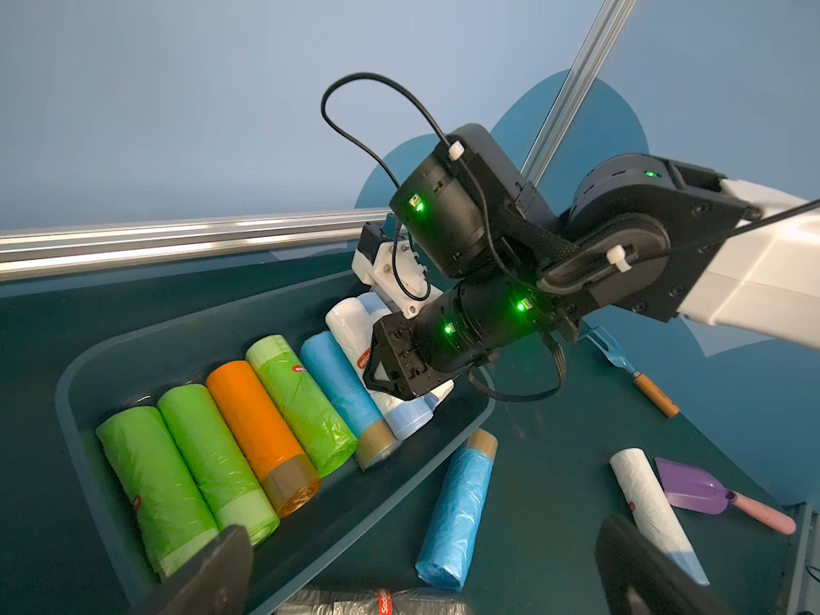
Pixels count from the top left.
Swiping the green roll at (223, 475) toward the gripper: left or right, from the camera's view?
Right

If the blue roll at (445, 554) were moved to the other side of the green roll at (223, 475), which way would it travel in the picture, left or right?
Left

